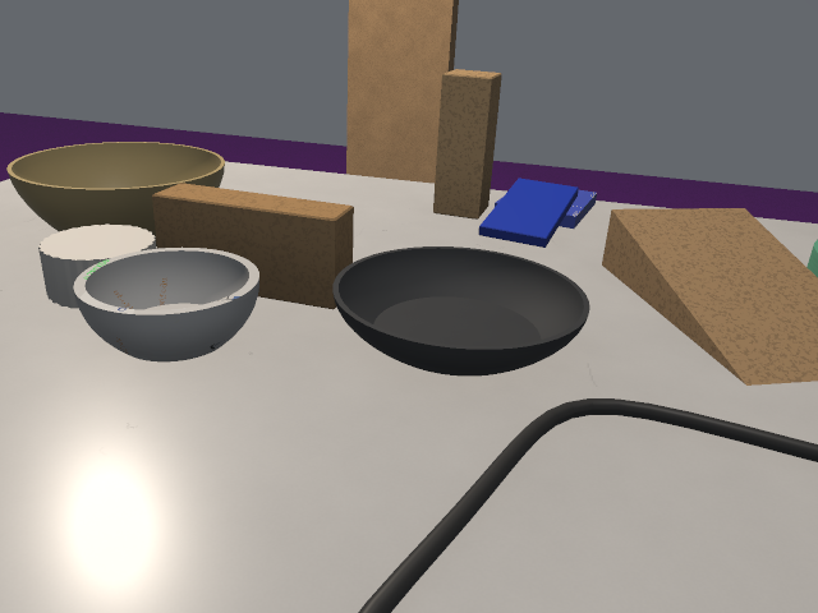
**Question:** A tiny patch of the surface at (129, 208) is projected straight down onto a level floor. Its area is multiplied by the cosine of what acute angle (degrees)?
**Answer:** 68 degrees

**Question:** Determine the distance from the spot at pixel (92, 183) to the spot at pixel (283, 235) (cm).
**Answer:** 17.6 cm

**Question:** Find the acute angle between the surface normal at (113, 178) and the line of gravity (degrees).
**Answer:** 57 degrees

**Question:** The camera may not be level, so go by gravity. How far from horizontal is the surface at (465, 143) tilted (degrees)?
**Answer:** 90 degrees

